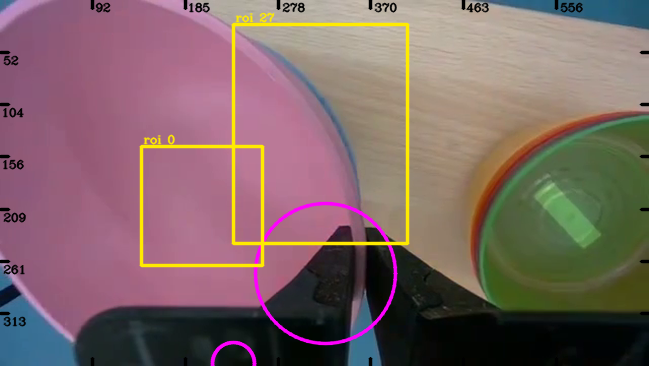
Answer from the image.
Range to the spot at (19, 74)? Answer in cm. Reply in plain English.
From the viewpoint of this photo, the spot at (19, 74) is 11 cm away.
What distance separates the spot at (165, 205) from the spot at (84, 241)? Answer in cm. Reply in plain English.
distance from the spot at (165, 205) to the spot at (84, 241) is roughly 4 cm
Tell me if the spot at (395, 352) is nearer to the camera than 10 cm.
yes
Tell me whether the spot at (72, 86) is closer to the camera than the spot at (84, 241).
yes
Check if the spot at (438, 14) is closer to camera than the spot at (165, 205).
no
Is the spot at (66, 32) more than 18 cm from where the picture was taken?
no
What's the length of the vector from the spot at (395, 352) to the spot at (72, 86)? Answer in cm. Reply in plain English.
The spot at (395, 352) and the spot at (72, 86) are 14 cm apart.
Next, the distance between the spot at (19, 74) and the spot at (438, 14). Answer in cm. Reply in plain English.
The segment joining the spot at (19, 74) and the spot at (438, 14) has a length of 19 cm.
